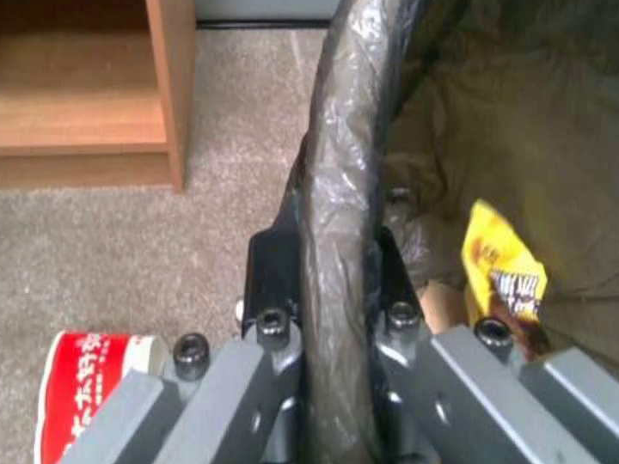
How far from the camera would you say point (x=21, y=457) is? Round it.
15 in.
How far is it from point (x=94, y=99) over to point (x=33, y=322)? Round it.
The distance is about 9 in.
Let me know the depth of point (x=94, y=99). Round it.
Its depth is about 21 in.
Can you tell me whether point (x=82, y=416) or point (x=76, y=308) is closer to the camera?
point (x=82, y=416)
